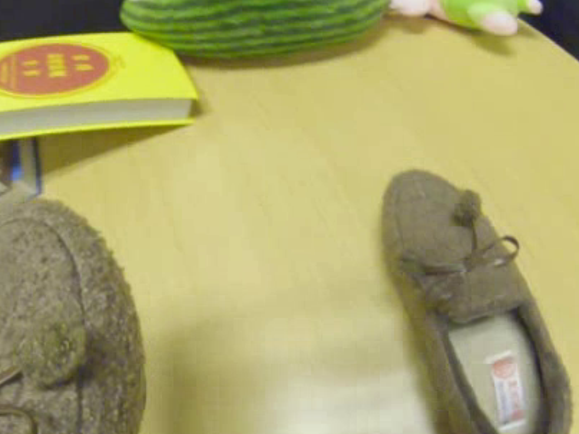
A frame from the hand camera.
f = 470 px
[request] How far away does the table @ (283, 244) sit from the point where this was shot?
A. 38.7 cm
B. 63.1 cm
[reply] A. 38.7 cm
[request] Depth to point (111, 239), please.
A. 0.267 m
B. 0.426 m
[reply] B. 0.426 m
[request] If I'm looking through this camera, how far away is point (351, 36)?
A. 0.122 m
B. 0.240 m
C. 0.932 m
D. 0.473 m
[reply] D. 0.473 m
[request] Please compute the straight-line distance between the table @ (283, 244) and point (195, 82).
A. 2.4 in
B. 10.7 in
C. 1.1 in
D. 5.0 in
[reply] B. 10.7 in
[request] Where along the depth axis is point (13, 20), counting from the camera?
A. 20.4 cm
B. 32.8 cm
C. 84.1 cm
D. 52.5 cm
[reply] D. 52.5 cm
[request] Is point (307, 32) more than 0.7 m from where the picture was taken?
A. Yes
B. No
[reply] B. No
